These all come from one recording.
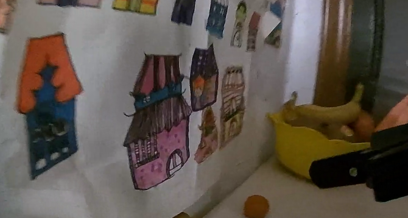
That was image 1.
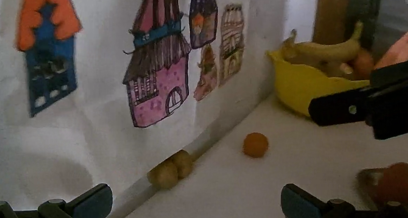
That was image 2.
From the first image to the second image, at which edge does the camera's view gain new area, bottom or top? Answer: Bottom.
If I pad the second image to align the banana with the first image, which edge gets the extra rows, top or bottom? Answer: Top.
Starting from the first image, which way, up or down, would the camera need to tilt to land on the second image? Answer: Down.
